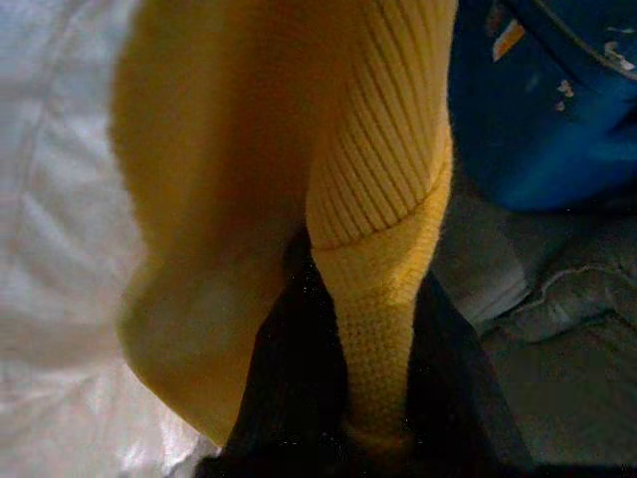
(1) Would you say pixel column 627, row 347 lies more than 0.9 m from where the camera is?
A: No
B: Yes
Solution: A
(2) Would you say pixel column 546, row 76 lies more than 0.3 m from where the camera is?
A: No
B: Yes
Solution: B
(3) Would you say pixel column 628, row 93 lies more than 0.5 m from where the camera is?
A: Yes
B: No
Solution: B
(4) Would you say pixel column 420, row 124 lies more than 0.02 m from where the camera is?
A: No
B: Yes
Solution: B
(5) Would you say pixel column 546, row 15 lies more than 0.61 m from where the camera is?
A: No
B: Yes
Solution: A
